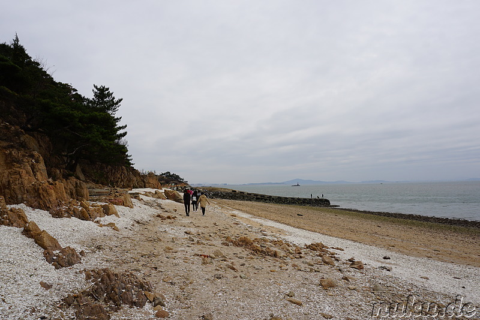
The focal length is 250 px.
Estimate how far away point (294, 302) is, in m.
5.176
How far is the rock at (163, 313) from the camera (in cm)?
425.0
